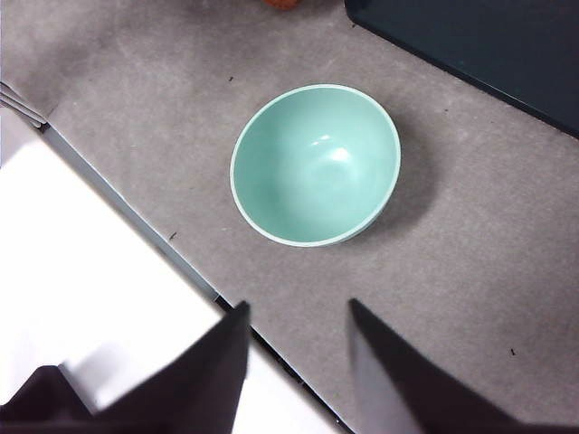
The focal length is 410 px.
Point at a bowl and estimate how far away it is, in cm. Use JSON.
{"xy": [316, 163], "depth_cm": 33.6}
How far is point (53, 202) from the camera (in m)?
0.41
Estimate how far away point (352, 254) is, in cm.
31.0
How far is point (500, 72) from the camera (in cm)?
31.2
